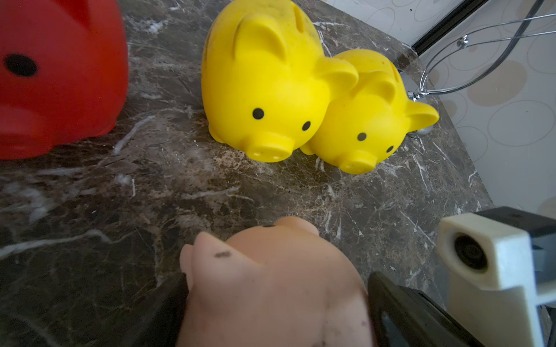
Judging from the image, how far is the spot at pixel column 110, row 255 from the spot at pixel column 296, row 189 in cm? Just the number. 16
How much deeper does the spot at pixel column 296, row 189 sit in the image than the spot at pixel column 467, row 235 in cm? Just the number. 9
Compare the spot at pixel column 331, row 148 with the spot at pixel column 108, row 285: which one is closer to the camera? spot at pixel column 108, row 285
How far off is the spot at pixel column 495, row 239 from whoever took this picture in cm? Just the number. 10
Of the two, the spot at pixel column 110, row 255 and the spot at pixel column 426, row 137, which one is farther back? spot at pixel column 426, row 137
